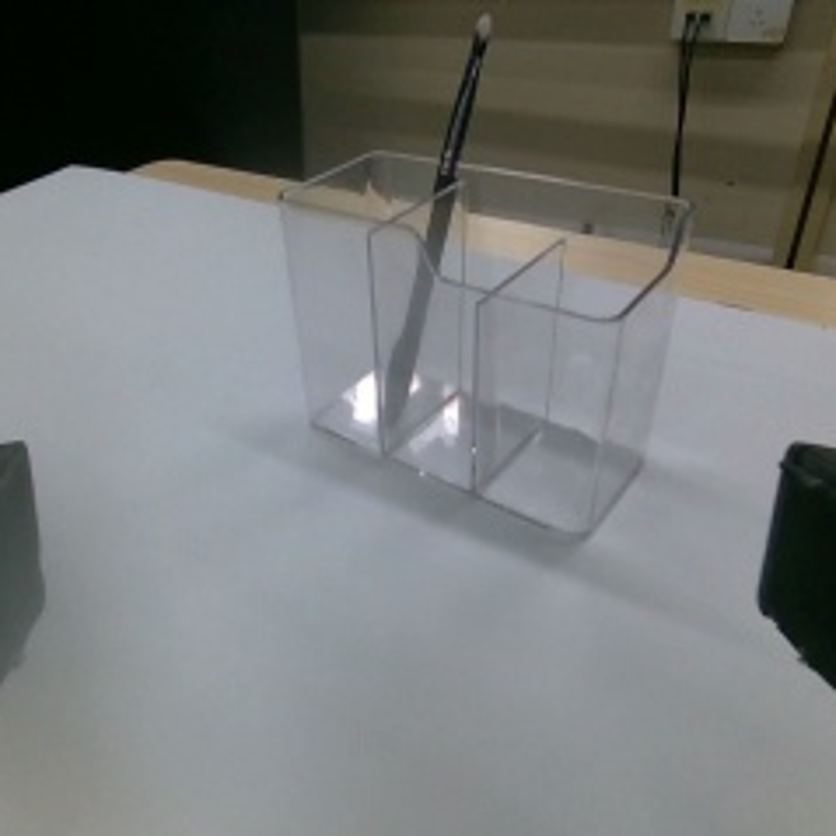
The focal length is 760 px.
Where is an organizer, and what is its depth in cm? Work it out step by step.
Location: (515, 414)
Edges: (293, 311), (663, 372)
Size in pixels = sqrt((663 - 293)^2 + (372 - 311)^2) = 375 px
Actual size ≈ 13.3 cm
Depth = focal length * actual size / size in pixels = 760 * 13.3 / 375 = 27.0 cm
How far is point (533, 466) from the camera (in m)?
0.254
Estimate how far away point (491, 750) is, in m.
0.201
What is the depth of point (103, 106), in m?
1.039
